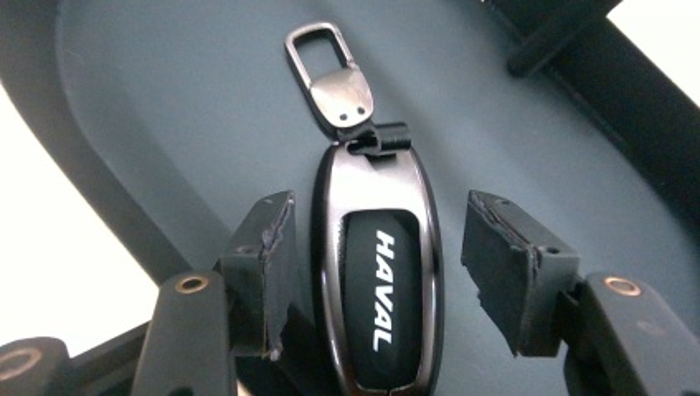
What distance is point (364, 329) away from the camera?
0.106m

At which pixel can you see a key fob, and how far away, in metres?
[377,279], 0.108 metres

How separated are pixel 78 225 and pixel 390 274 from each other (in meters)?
0.106

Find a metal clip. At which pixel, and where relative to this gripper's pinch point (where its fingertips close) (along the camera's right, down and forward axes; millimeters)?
(331, 78), offset (-16, -50, 18)

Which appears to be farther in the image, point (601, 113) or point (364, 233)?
point (601, 113)

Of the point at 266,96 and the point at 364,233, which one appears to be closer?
the point at 364,233

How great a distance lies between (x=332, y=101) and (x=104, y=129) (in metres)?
0.081

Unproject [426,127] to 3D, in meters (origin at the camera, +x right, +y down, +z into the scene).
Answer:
(0.029, -0.026, 0.134)

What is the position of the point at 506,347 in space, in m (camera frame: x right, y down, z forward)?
(0.055, 0.052, 0.124)

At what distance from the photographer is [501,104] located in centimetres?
13.7

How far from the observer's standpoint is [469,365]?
4.83 inches

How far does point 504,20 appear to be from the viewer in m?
0.139

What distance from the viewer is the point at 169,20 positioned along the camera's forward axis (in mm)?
133

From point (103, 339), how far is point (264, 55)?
11.2cm

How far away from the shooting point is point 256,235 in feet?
0.248

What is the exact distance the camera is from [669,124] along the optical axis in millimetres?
119

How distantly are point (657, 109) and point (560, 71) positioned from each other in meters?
0.034

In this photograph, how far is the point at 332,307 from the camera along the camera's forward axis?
4.17 inches

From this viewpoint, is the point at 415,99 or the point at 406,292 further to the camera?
the point at 415,99
